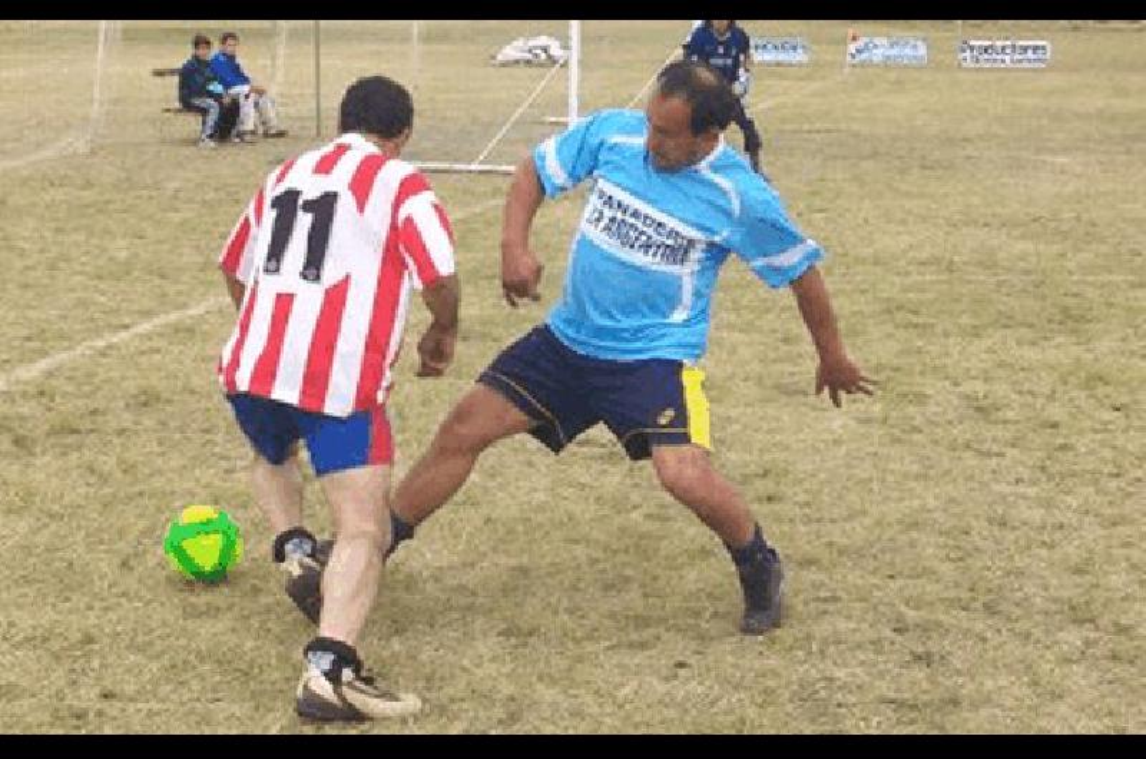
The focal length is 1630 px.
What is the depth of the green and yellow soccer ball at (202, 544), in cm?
545.3
